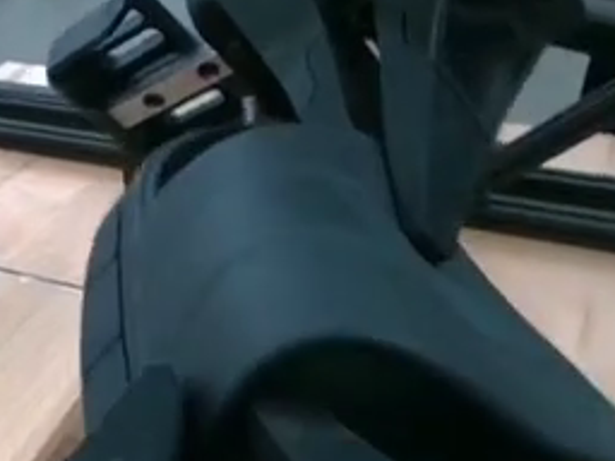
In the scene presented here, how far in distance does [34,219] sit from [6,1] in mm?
3381

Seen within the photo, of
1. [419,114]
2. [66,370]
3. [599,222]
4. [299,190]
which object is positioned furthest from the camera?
[599,222]

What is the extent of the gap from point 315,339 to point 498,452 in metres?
0.032

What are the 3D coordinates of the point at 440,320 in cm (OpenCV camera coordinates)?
(1.9, 1.3, 12.0)

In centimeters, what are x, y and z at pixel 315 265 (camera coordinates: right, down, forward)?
(0.1, 0.5, 11.7)

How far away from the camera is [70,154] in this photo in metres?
0.693

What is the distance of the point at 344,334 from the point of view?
0.337 ft

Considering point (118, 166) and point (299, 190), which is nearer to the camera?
point (299, 190)

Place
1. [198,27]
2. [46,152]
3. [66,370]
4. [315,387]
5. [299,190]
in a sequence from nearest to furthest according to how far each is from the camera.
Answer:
[315,387] < [299,190] < [198,27] < [66,370] < [46,152]

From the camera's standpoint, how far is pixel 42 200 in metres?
0.634

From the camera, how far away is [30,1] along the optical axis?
357.0cm

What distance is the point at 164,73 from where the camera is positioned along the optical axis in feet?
0.710

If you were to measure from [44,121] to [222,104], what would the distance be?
0.556 metres

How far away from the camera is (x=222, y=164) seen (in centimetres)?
14.7

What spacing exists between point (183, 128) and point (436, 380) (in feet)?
0.473

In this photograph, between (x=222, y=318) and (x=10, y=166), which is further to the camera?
(x=10, y=166)

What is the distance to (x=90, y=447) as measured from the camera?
7.6 cm

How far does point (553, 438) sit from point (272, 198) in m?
0.056

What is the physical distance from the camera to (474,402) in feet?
0.359

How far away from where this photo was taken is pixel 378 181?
154 mm

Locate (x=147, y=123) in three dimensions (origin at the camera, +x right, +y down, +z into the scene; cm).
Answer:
(-4.8, -3.2, 23.0)

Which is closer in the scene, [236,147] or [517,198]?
[236,147]
